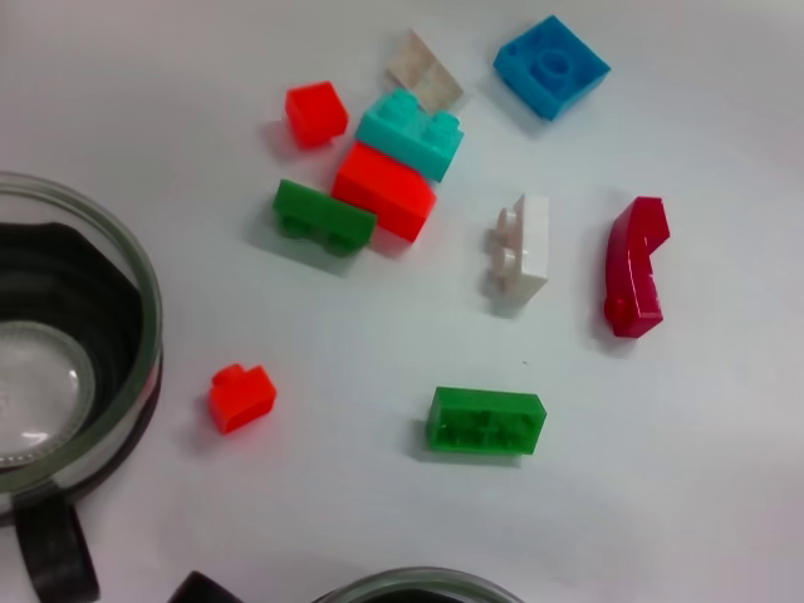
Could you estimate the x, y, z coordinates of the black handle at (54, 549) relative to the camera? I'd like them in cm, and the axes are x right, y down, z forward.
(-7.0, 5.0, 15.9)

